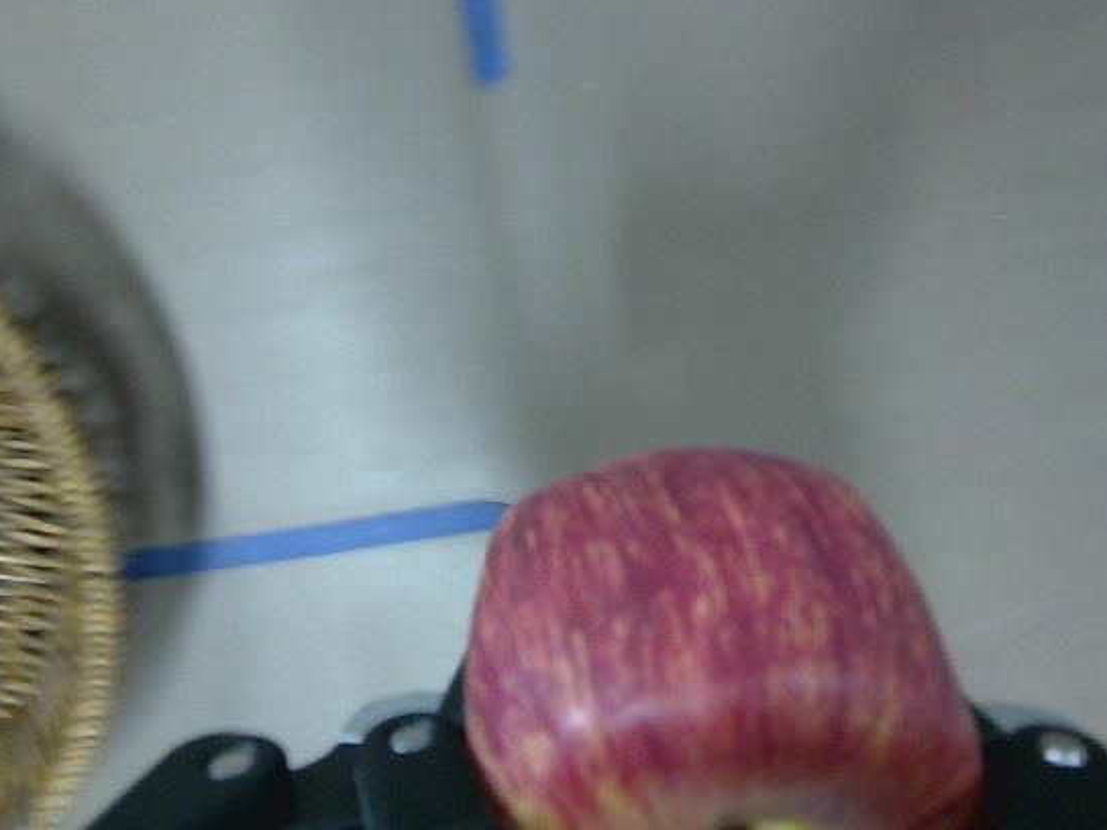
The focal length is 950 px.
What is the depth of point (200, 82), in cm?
25.0
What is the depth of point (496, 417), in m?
0.270
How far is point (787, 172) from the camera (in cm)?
25.0
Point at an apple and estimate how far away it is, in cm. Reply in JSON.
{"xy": [708, 651], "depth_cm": 10.0}
